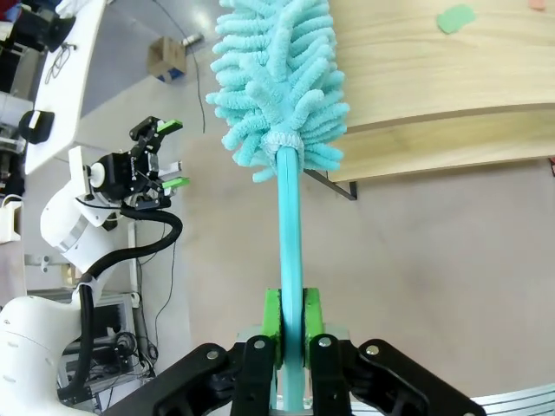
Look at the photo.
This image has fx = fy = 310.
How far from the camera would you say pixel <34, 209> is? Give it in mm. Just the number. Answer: 2881
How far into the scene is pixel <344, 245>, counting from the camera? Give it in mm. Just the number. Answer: 560
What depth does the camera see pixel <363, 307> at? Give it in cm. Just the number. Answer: 53.6
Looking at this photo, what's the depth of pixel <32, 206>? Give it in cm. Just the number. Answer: 291.9
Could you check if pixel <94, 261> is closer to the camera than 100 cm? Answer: yes
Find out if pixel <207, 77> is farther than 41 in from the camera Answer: yes
